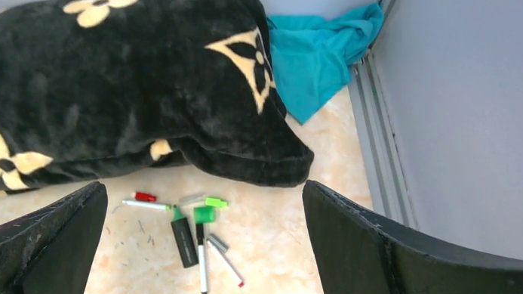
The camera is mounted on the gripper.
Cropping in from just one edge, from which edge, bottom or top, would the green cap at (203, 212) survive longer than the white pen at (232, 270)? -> Bottom
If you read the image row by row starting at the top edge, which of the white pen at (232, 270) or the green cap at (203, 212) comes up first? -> The green cap
